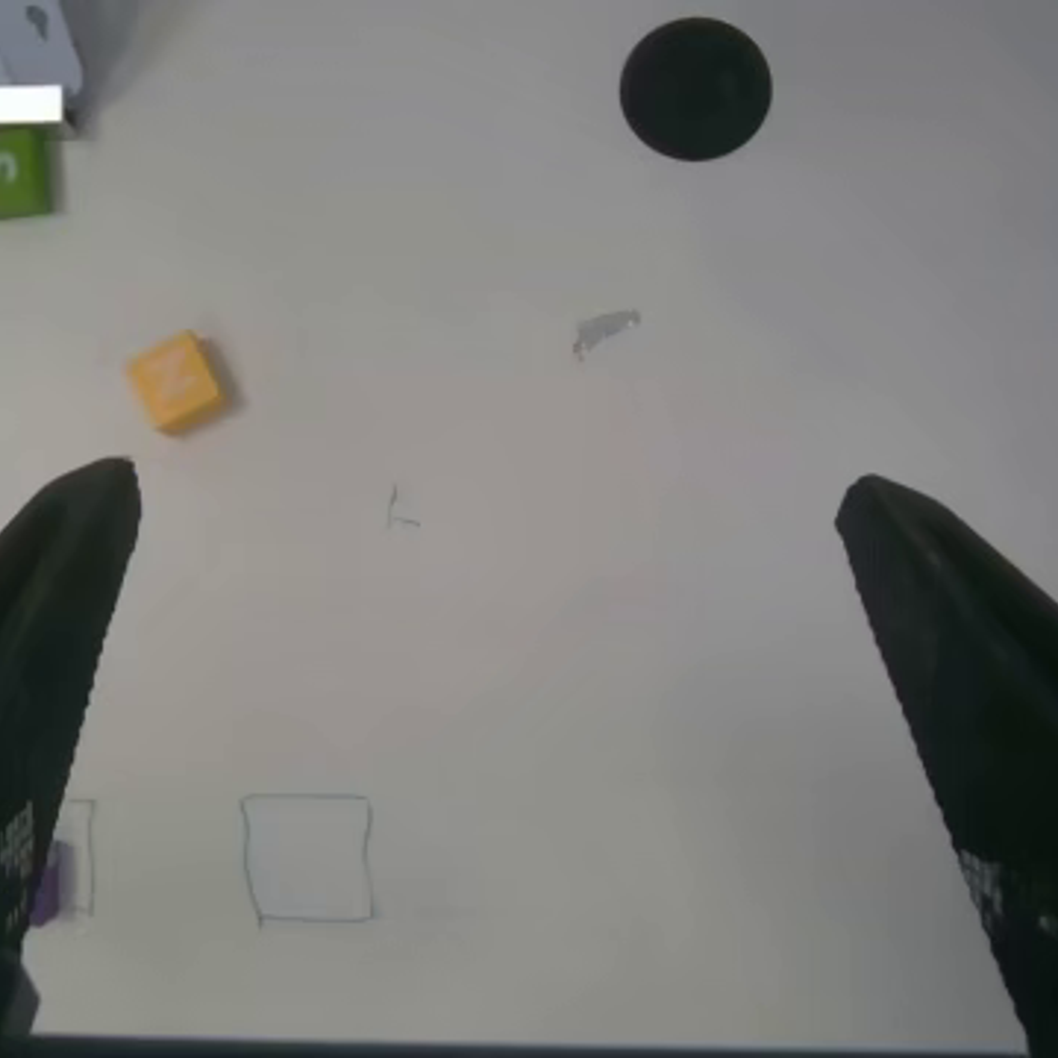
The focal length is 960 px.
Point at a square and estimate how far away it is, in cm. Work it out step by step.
Pixel: (307, 827)
Opposite edges: (307, 794), (307, 921)
Apparent span = 921 - 794 = 127 px
Real span: about 4.8 cm
Distance from the camera = focal length * real span / apparent span = 960 * 4.8 / 127 = 36.3 cm
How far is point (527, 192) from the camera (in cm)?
37.7
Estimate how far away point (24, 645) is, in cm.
9.1
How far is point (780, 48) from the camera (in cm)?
37.4
